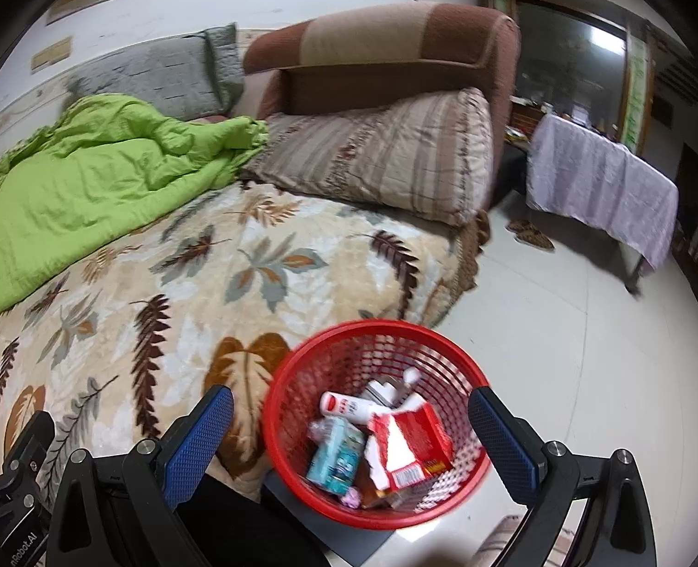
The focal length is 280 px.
The estimated depth of the surface at x=143, y=302 from the camera is 12.9 inches.
The estimated depth of the surface at x=202, y=118 from the camera is 30.8 inches.
The estimated depth of the surface at x=159, y=200 from the camera is 21.8 inches.
The estimated depth of the surface at x=186, y=310 from the camera is 12.3 inches.
The estimated depth of the surface at x=337, y=481 from the camera is 8.9 inches.
The estimated depth of the surface at x=447, y=129 from the camera is 17.7 inches.
